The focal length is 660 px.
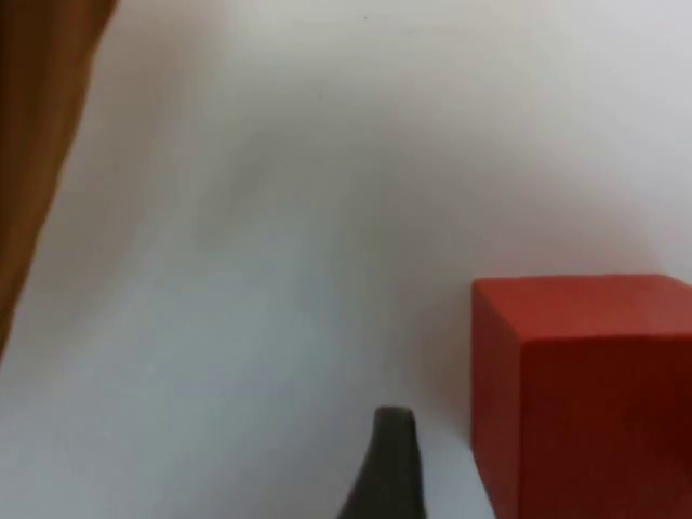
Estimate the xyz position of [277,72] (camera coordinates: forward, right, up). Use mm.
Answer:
(154, -16, 48)

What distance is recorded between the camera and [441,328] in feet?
0.54

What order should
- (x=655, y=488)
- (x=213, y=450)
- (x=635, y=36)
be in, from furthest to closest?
(x=213, y=450), (x=635, y=36), (x=655, y=488)

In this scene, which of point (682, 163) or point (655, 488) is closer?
point (655, 488)

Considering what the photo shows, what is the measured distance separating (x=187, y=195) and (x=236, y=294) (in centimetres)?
2.7

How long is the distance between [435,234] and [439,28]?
1.84 inches

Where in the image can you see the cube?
[588, 400]

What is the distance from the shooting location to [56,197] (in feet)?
0.53

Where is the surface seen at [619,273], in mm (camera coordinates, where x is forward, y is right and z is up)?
(160, 66, 1)

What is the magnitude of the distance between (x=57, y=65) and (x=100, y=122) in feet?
0.05

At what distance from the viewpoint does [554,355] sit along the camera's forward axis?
0.12 meters

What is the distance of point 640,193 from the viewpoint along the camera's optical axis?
15.5cm

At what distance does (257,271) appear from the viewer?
164 millimetres

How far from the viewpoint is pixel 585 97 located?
0.15 m

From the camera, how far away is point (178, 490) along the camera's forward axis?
17.6cm

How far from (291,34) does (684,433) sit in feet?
0.38

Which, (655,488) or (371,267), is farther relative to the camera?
(371,267)

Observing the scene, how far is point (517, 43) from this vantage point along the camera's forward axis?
0.492 ft
